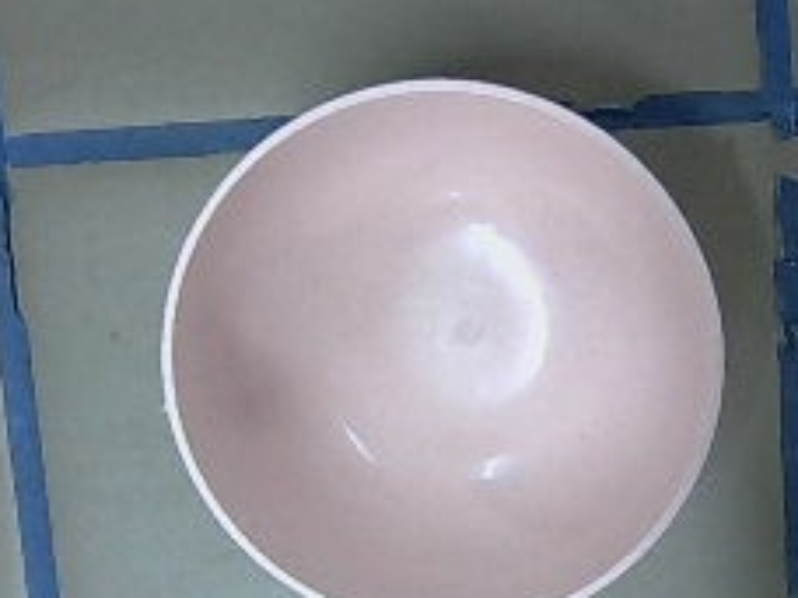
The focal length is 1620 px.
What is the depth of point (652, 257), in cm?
45.8
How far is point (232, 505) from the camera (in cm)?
44.0
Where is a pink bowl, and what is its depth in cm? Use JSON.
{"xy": [442, 354], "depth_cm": 48.9}
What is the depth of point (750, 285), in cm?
49.3
